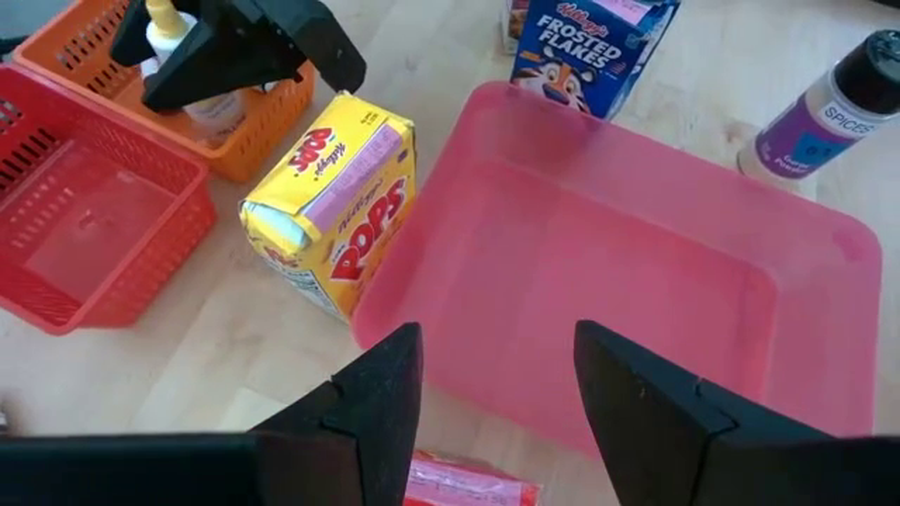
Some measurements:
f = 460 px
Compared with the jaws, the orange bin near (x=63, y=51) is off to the left.
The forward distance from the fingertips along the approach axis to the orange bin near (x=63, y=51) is 222 mm.
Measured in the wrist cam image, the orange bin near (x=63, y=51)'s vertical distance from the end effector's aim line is 81 mm up.
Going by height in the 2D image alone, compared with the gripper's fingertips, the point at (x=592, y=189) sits higher.
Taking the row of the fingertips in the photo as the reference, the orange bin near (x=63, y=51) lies above it.
